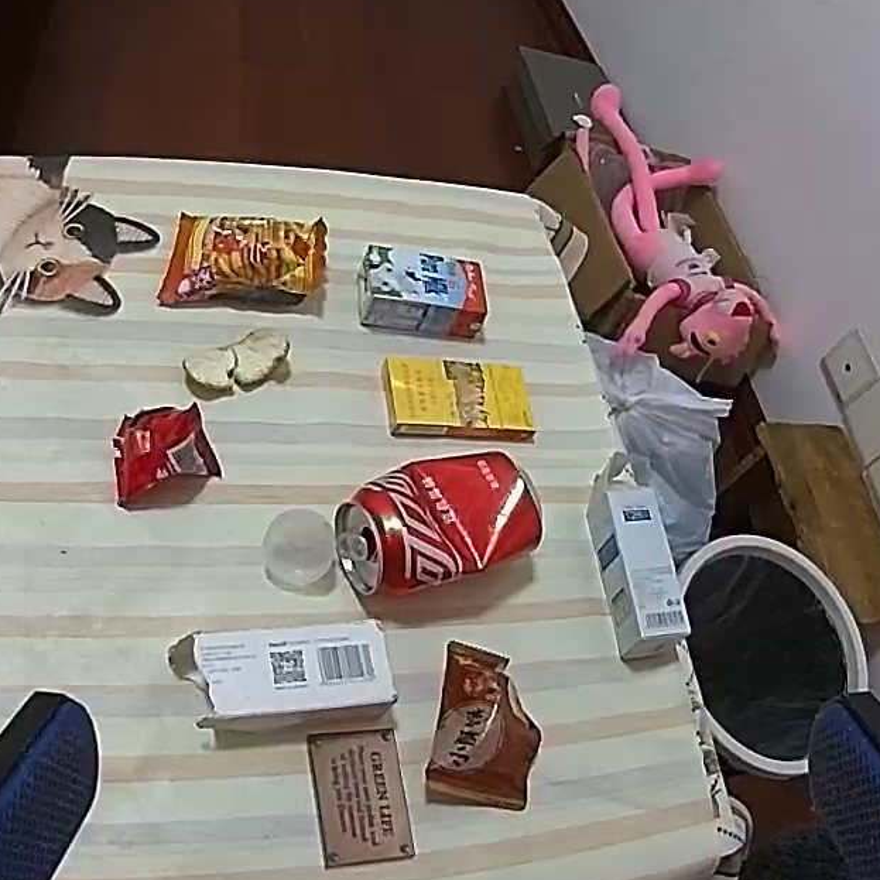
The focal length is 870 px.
How much jaw opening does the white barcode box at column 293, row 671 require (mm)? A rough figure will do. Just the number. Answer: 48
I'm about to grab the brown wrapper at column 480, row 728. How wide is it (mm)? A rough figure will do. Just the number. Answer: 57
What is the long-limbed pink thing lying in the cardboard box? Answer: It is a pink plush toy that looks like the Pink Panther.
What's the biggest dimension of the crushed red cola can at column 442, row 521 (mm)? A rough figure will do. Just the number. Answer: 118
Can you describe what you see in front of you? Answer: I see a table with a striped cloth holding a red drink can, snack wrappers, small cartons and other litter, with a bin, a plastic bag and a box of toys beside it.
